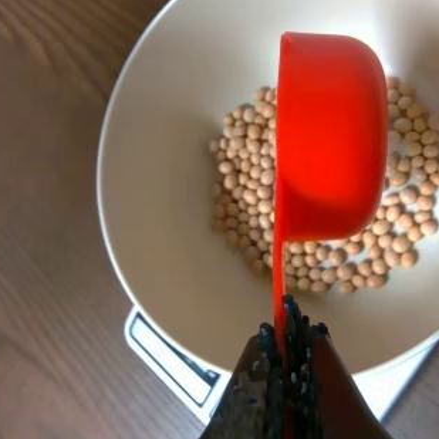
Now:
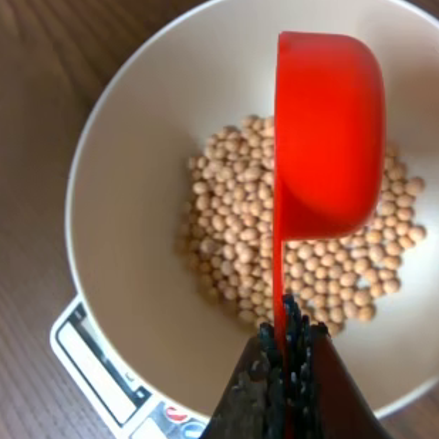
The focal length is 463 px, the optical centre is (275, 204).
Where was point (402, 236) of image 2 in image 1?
[433, 173]
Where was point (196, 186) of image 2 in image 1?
[222, 167]
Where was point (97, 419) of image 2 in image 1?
[180, 404]
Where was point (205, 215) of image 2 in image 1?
[235, 192]
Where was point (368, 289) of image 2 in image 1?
[405, 234]
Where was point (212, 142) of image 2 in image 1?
[229, 122]
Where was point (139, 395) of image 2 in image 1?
[211, 375]
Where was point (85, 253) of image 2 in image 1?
[123, 246]
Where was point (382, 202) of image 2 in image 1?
[406, 144]
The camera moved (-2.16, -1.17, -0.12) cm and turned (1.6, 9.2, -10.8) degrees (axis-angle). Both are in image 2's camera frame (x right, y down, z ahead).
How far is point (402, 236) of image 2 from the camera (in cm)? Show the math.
Same point in image 1: (433, 173)
Lens distortion: small
Corrected for the turn = (433, 173) rotated by (-1.6, -9.2, 10.8) degrees = (356, 209)
Shift in x = 356 - 402 = -46 px
Pixels from centre = 356 - 275 = 81 px
Depth = (focal length * move right - pixels from centre * move ahead) / shift = (463 * (-2.16) - 81 * (-0.12)) / (-46) = (-1000.08 - (-9.72)) / (-46) = -990.36 / (-46) = 21.5 cm
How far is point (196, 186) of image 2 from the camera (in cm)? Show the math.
Same point in image 1: (222, 167)
Lens distortion: small
Corrected for the turn = (222, 167) rotated by (-1.6, -9.2, 10.8) degrees = (152, 162)
Shift in x = 152 - 196 = -44 px
Pixels from centre = 152 - 275 = -123 px
Depth = (focal length * move right - pixels from centre * move ahead) / shift = (463 * (-2.16) - (-123) * (-0.12)) / (-44) = (-1000.08 - 14.76) / (-44) = -1014.84 / (-44) = 23.1 cm
